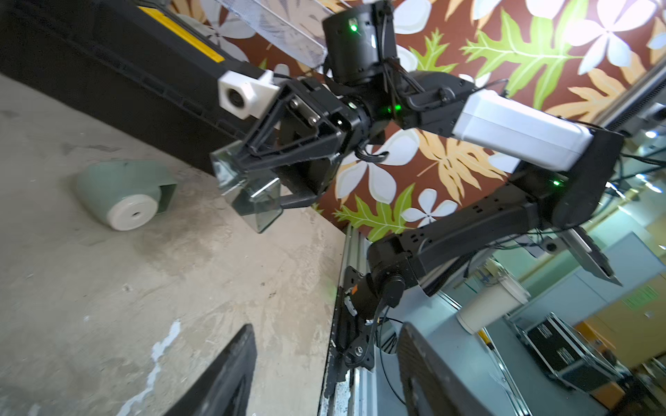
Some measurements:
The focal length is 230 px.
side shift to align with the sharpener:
23.8 cm to the left
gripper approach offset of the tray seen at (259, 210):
11.4 cm
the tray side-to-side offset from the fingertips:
6.1 cm to the left
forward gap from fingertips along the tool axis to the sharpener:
18.1 cm
